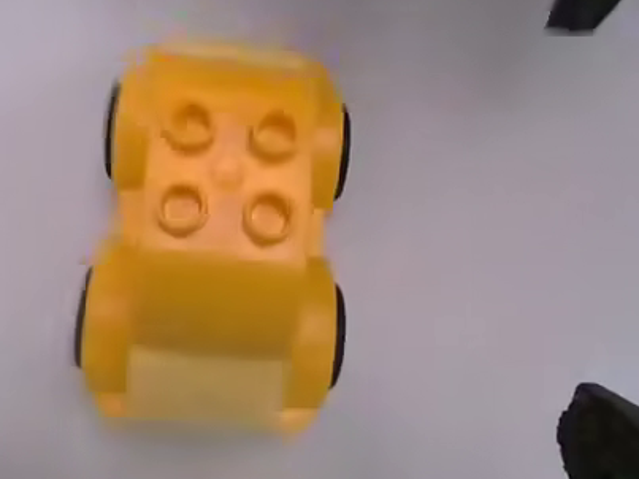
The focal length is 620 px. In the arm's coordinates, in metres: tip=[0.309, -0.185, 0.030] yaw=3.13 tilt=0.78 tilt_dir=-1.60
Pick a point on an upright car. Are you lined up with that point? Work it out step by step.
Upright car: at (224, 260)
Spot straight below the gripper: (251, 415)
Error right in the picture ≈ -0.005 m
Error up in the picture ≈ 0.029 m
Picture right, in the arm's axes = (cos(yaw), sin(yaw)) = (cos(3.13), sin(3.13)) = (-1.000, 0.012)
Picture up, in the arm's axes = (-sin(yaw), cos(yaw)) = (-0.012, -1.000)
Move = error right × picture right + error up × picture up = -0.005 × (-1.000, 0.012) + 0.029 × (-0.012, -1.000) = (0.005, -0.029) m
New position = tip + move = (0.309, -0.185) + (0.005, -0.029) = (0.314, -0.214) m
Distance to move = √(0.005² + (-0.029)²) = 0.029 m
Lined up (within 0.02 m)? 0.029 ≥ 0.02, so no
